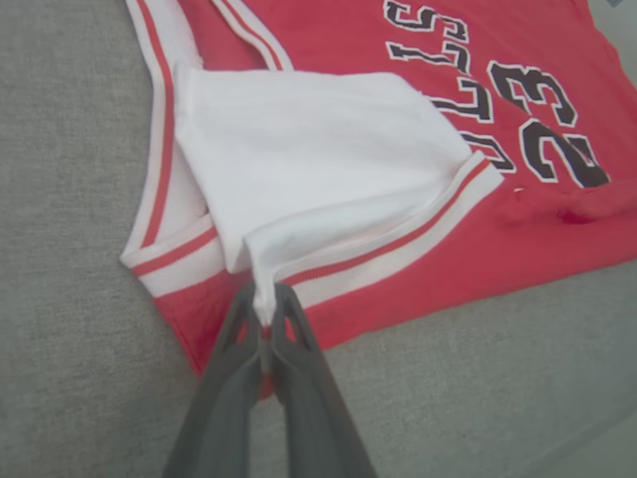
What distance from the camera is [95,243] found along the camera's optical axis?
107 mm

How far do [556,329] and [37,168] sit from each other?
0.240 metres

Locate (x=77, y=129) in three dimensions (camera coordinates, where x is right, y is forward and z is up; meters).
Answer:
(-0.079, 0.116, 0.036)

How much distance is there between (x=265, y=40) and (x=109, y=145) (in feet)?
0.266

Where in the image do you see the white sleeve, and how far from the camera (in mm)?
(318,151), 142 mm

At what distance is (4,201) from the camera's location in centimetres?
9.8

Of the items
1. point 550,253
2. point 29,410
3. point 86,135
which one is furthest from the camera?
point 550,253

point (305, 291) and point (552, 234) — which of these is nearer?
point (305, 291)

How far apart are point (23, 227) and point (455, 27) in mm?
250

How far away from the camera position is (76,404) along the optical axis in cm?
9.2

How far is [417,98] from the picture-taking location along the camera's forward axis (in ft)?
0.571

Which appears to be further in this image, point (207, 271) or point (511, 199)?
point (511, 199)

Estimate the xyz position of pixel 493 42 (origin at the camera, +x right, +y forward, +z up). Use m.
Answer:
(0.110, 0.256, 0.124)

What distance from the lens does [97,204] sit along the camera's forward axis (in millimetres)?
111

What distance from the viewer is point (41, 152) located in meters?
0.107

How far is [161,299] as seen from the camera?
4.26 inches

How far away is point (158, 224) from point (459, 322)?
13.4 cm

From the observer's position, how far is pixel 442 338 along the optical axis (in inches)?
6.47
